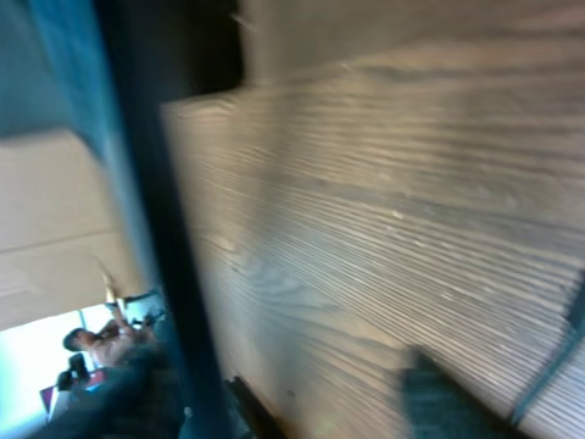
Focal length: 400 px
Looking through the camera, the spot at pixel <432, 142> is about 18 centimeters away.
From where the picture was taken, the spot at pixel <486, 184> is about 17 centimeters away.
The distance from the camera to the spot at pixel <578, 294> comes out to 14 centimeters.
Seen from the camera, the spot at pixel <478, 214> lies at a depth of 17 centimeters.
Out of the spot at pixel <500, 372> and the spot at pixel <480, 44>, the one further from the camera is the spot at pixel <500, 372>.
